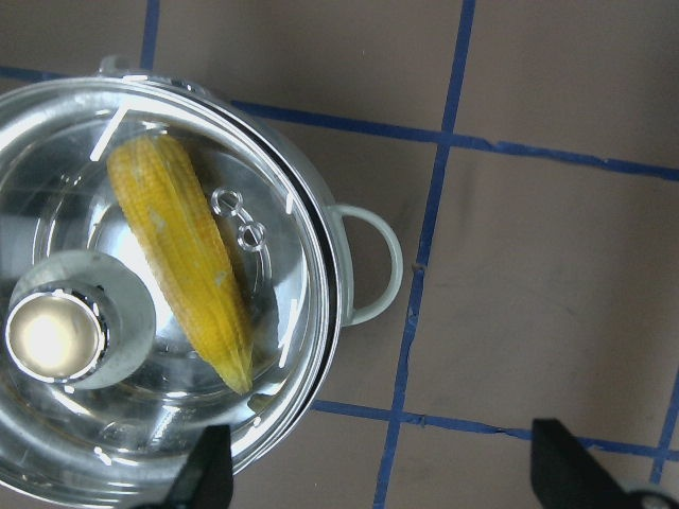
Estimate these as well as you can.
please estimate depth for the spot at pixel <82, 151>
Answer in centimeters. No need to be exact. 31 cm.
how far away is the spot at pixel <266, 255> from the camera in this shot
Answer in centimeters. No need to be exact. 36 cm.
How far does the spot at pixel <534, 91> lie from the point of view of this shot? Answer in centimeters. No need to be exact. 38 cm.
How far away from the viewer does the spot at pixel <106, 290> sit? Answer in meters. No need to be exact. 0.24 m.
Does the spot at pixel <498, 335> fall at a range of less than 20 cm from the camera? No.
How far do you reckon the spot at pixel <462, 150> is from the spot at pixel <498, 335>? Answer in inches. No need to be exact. 6 in.
